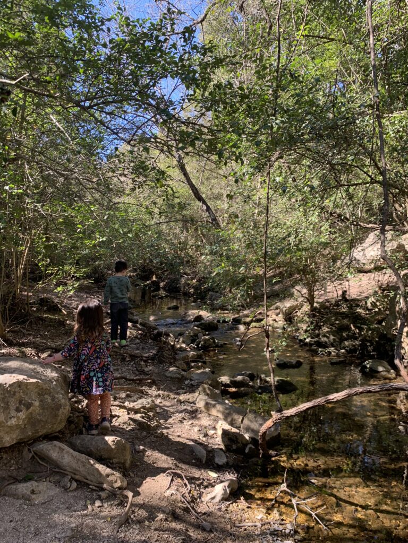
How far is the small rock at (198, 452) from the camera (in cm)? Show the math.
Edge pixels: (191, 443), (205, 463)
True size ≈ 27.0 cm
Apparent size = √((205 - 191)² + (463 - 443)²) = 24 px
Focal length ≈ 370 px
Distance = focal length × true size / apparent size = 370 × 27.0 / 24 = 416.2 cm
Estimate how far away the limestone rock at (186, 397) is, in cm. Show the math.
Edge pixels: (176, 399), (198, 395)
True size ≈ 34.7 cm
Apparent size = √((198 - 176)² + (399 - 395)²) = 22 px
Distance = focal length × true size / apparent size = 370 × 34.7 / 22 = 583.6 cm
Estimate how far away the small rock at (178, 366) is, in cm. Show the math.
Edge pixels: (169, 367), (188, 369)
True size ≈ 38.1 cm
Apparent size = √((188 - 169)² + (369 - 367)²) = 19 px
Distance = focal length × true size / apparent size = 370 × 38.1 / 19 = 741.9 cm
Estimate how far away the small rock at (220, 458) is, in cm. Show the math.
Edge pixels: (220, 449), (220, 466)
True size ≈ 18.1 cm
Apparent size = 466 - 449 = 17 px
Distance = focal length × true size / apparent size = 370 × 18.1 / 17 = 393.9 cm
